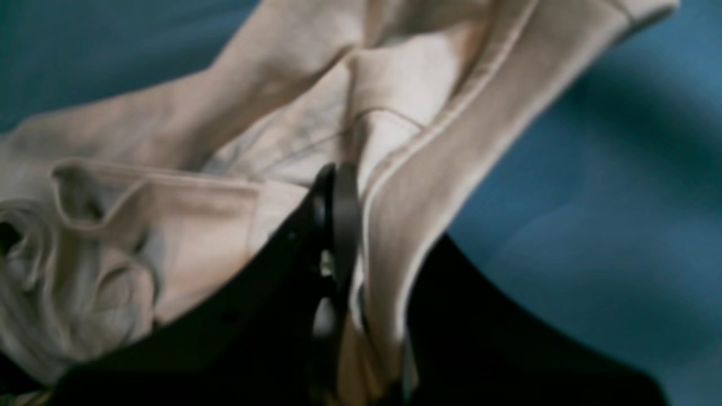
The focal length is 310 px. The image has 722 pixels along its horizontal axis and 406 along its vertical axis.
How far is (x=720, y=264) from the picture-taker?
0.08 m

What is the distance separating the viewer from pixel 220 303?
60 mm
